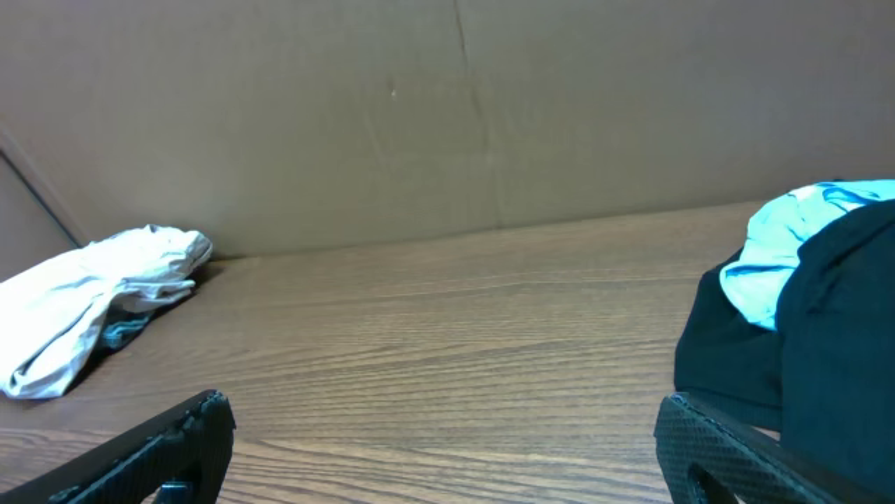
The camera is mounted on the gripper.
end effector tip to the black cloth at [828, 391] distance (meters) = 0.29
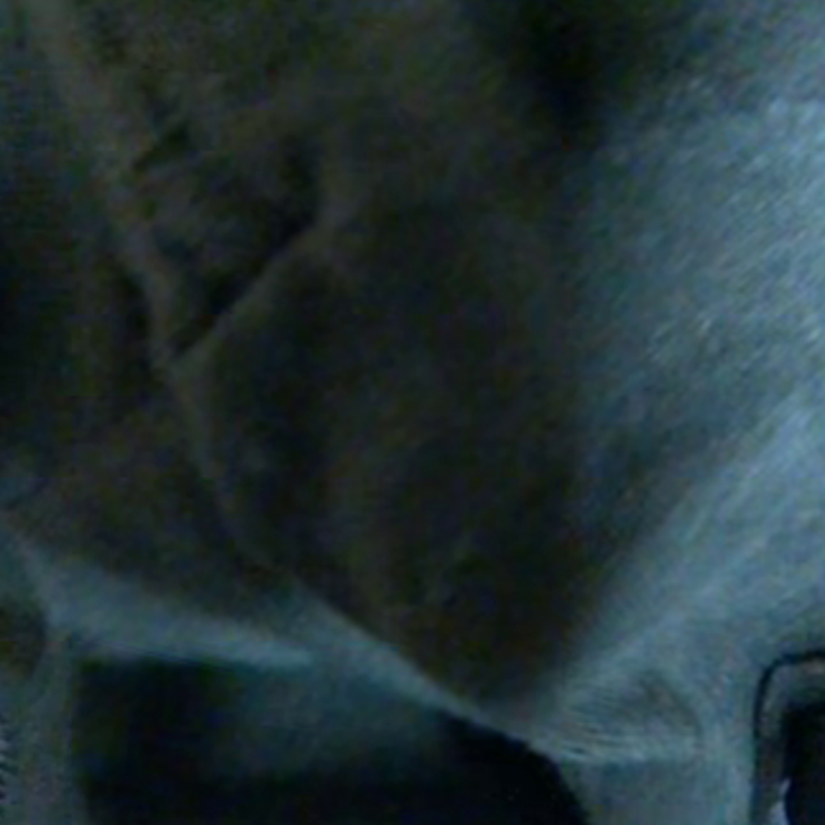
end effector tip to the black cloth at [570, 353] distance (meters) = 0.05
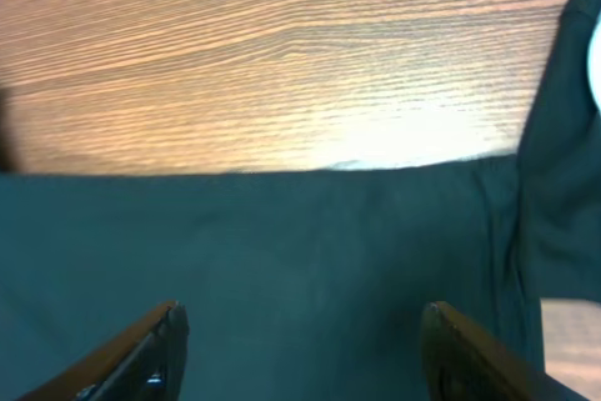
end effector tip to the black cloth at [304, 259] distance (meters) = 0.18
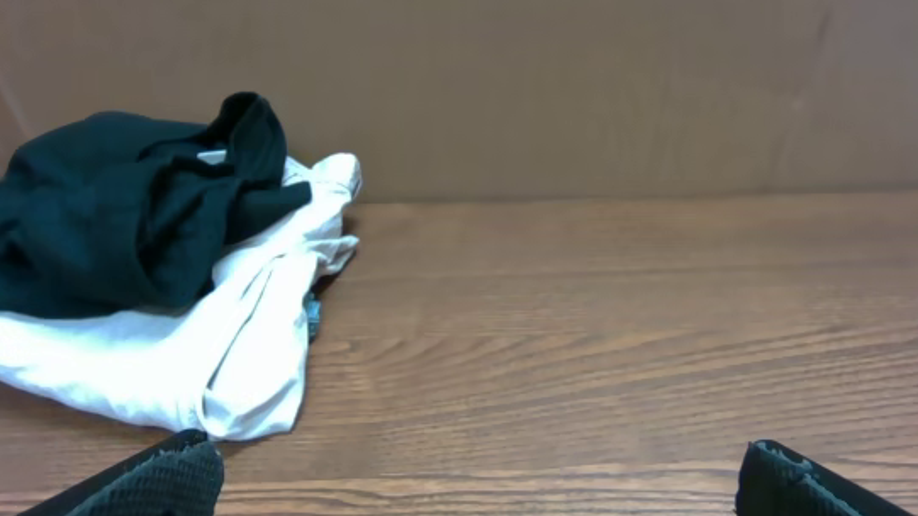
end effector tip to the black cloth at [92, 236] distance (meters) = 0.32
